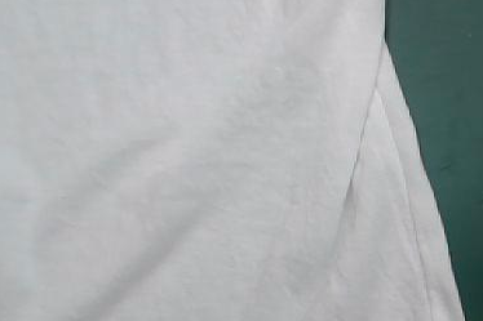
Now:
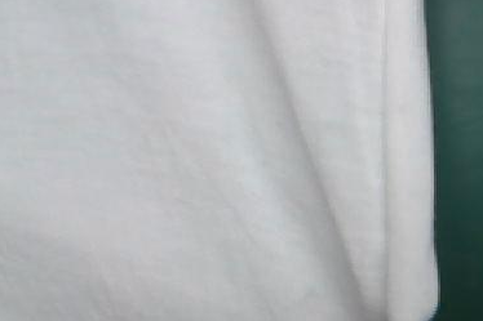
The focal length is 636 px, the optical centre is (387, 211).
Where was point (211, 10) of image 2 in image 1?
[294, 184]
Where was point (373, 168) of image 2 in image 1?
[384, 267]
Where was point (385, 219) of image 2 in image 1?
[390, 295]
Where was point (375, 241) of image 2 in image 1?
[385, 307]
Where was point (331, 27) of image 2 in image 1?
[359, 193]
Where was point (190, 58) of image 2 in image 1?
[283, 210]
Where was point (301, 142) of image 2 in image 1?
[344, 254]
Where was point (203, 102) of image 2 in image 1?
[291, 233]
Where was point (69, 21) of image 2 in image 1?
[215, 190]
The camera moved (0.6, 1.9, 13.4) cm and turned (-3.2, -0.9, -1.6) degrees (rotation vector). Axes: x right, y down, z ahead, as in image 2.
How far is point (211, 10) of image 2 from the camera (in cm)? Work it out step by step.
Match in image 1: (294, 184)
Lens distortion: small
Corrected for the turn = (294, 184) rotated by (3.2, 0.9, 1.6) degrees = (305, 146)
Disparity in y = 146 − 10 = 136 px
Pixels from centre = 146 − 211 = -65 px
Depth = (focal length × move down − pixels from centre × move ahead) ÷ disparity = (636 × 1.9 − (-65) × 13.4) ÷ 136 = (1208.4 − (-871)) ÷ 136 = 2079.4 ÷ 136 = 15.3 cm
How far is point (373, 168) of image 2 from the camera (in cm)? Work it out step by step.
Match in image 1: (384, 267)
Lens distortion: small
Corrected for the turn = (384, 267) rotated by (3.2, 0.9, 1.6) degrees = (393, 231)
Disparity in y = 231 − 168 = 63 px
Pixels from centre = 231 − 211 = 20 px
Depth = (focal length × move down − pixels from centre × move ahead) ÷ disparity = (636 × 1.9 − 20 × 13.4) ÷ 63 = (1208.4 − 268) ÷ 63 = 940.4 ÷ 63 = 14.9 cm
